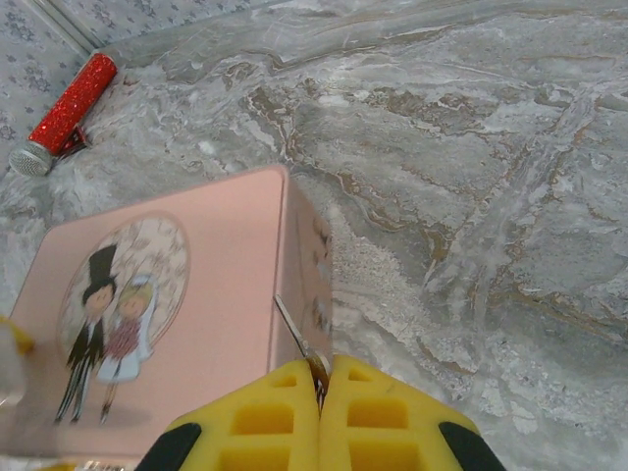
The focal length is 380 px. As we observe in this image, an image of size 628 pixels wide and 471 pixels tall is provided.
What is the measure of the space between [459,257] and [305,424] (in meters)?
0.227

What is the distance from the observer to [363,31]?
42.5 centimetres

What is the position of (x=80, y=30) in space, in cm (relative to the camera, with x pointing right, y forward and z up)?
(-44.8, 72.3, 38.9)

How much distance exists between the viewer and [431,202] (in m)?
0.294

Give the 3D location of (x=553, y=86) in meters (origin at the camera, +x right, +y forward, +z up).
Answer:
(0.186, 0.297, 0.116)

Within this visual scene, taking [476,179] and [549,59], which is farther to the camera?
[549,59]

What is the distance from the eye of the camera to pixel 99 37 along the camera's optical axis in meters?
0.726

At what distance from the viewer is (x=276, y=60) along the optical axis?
46.7cm

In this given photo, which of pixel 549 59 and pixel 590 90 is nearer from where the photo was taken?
pixel 590 90

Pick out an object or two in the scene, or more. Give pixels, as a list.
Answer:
- key [295,331]

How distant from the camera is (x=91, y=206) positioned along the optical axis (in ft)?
1.588

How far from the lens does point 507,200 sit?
0.886ft

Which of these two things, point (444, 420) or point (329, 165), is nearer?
point (444, 420)

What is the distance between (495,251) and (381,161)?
12.3 centimetres

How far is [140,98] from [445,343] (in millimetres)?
542

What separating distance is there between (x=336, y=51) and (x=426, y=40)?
0.101 metres

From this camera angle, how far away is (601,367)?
0.205 metres

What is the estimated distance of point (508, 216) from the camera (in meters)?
0.265
